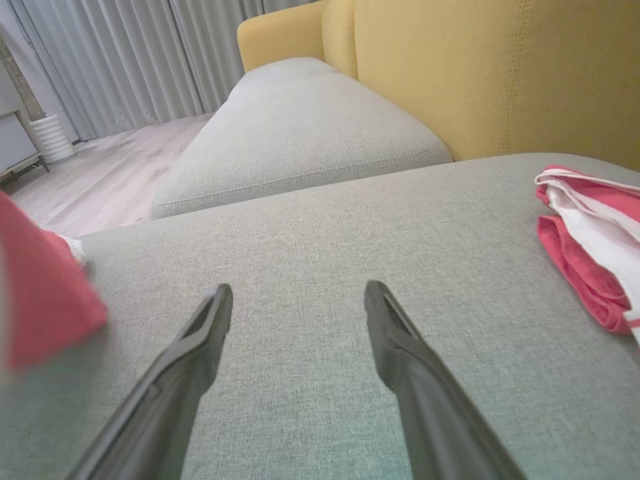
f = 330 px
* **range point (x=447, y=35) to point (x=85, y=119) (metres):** 3.914
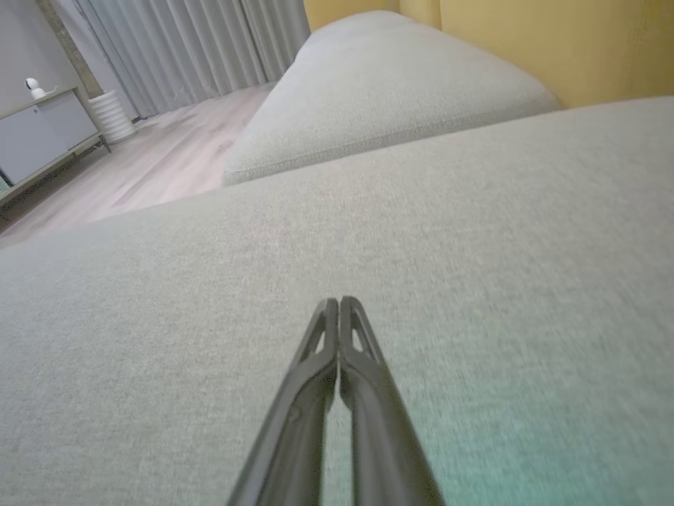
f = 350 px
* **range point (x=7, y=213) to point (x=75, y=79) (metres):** 1.343
